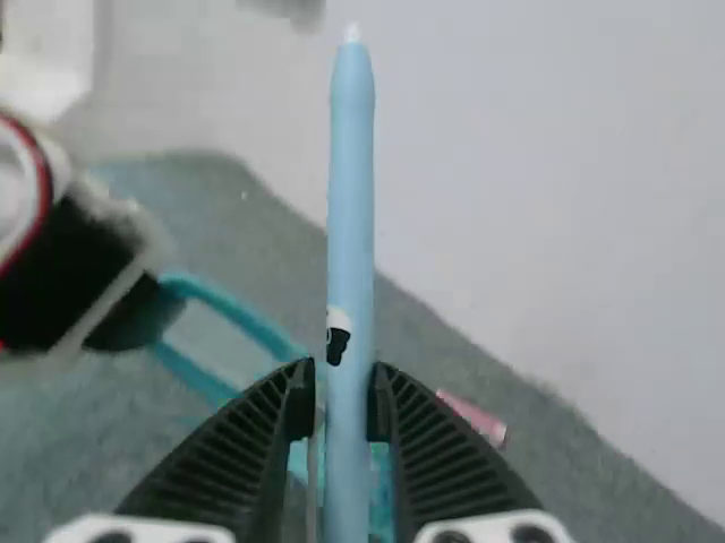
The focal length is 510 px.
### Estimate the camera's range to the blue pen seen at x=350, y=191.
I'd estimate 12.8 cm.

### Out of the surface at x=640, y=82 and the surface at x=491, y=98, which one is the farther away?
Farther: the surface at x=491, y=98

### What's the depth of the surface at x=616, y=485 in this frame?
Its depth is about 39.8 cm.

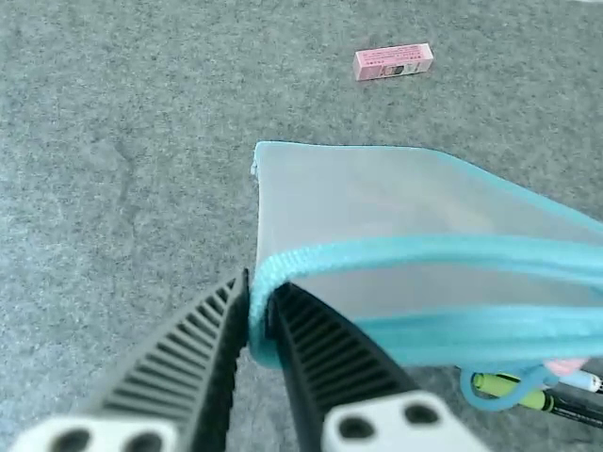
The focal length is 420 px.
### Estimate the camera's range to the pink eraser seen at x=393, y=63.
I'd estimate 30.6 cm.

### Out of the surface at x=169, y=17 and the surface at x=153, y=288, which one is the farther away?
Farther: the surface at x=169, y=17

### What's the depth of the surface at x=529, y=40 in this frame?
Its depth is about 32.1 cm.

